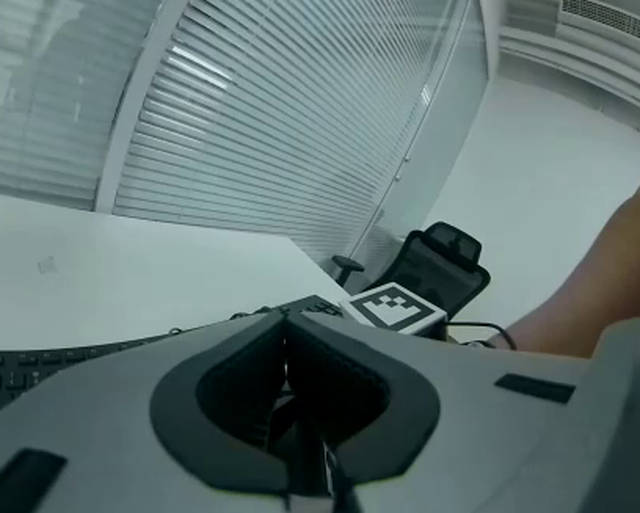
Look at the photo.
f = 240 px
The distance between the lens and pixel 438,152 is 1.327 metres.
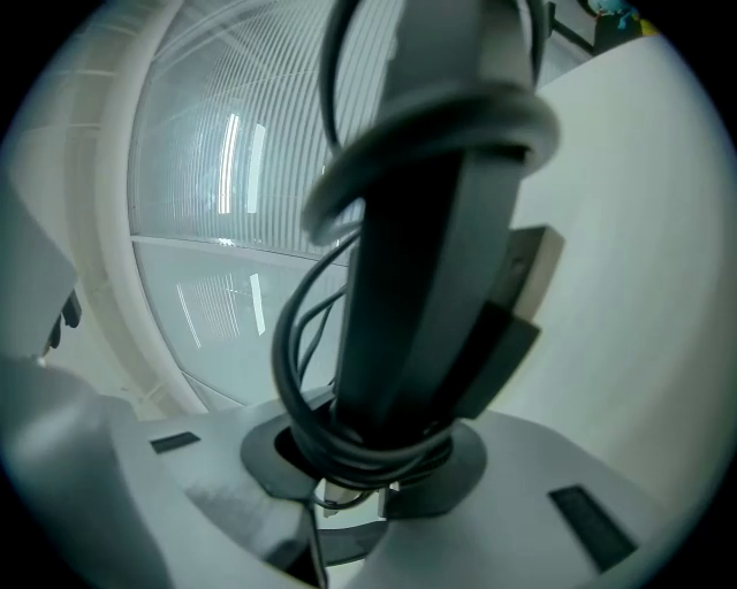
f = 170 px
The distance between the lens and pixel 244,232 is 0.445 metres.
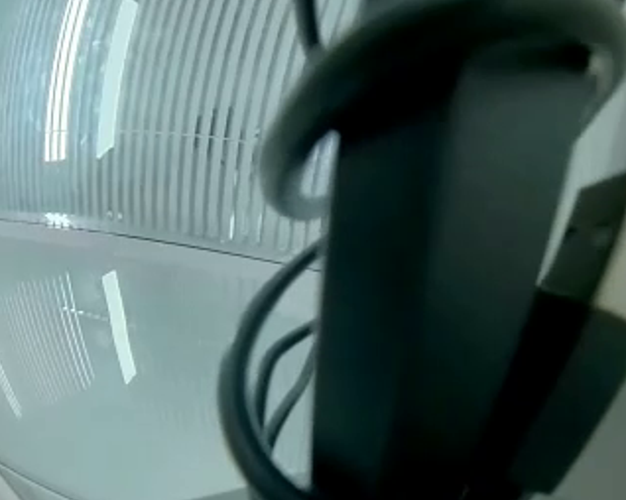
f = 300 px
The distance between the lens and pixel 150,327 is 0.524 metres.
